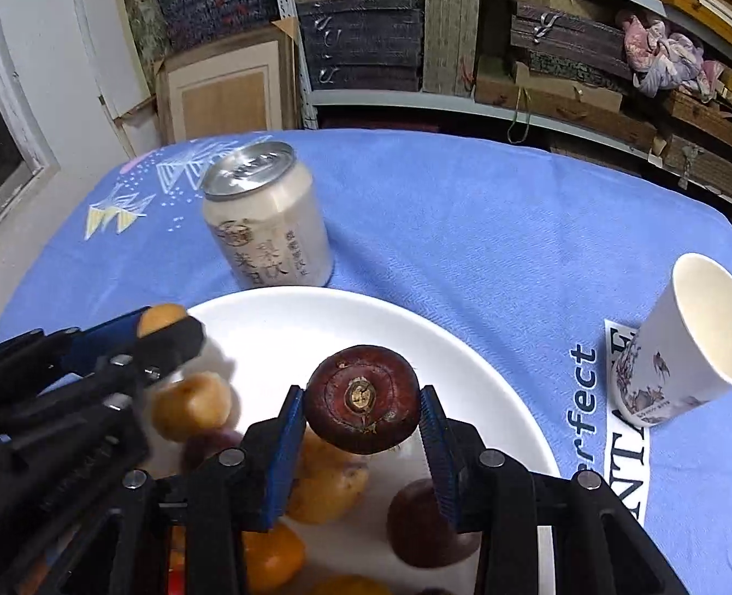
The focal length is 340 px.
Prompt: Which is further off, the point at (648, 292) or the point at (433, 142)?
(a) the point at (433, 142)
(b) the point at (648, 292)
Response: (a)

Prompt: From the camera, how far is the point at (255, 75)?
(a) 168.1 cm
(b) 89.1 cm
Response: (b)

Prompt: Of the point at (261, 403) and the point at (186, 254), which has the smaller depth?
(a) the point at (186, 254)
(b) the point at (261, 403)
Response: (b)

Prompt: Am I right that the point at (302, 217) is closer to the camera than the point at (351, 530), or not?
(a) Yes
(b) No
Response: (b)

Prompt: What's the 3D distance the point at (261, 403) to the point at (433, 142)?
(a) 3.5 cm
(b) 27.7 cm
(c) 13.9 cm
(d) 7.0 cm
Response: (b)

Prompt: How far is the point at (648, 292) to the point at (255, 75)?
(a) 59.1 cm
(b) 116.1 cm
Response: (b)

